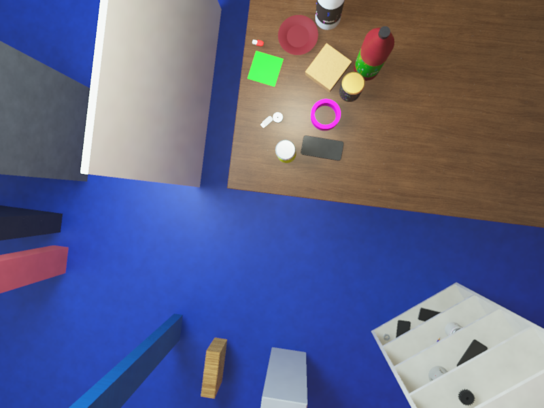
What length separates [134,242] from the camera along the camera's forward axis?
237.8 cm

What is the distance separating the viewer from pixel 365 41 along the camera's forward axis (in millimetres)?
1189

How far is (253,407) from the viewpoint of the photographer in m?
2.338

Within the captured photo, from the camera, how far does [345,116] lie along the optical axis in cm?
143.1

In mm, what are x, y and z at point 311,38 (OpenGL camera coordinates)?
(139, 580, -1426)

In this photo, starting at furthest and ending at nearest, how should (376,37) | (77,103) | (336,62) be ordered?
(77,103), (336,62), (376,37)

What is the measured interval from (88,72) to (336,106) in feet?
5.572

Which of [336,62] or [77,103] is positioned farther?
[77,103]

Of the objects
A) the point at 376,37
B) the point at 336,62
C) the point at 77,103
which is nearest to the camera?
the point at 376,37

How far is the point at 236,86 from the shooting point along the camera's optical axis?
232.6 centimetres

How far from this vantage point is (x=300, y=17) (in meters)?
1.426

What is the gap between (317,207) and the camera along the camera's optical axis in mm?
2299

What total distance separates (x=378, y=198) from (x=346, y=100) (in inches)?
14.10

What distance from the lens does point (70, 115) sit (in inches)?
84.30

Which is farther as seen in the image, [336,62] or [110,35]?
[336,62]

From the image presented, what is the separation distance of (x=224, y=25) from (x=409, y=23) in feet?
4.092

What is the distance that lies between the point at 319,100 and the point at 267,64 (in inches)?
9.22

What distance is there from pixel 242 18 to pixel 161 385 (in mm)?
2172

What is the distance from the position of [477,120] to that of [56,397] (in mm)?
2664

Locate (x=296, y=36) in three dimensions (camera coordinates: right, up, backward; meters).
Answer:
(0.088, 0.592, -1.436)

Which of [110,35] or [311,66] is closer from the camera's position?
[110,35]

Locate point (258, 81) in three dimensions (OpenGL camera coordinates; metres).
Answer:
(-0.050, 0.437, -1.449)

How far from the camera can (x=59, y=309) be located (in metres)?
2.415
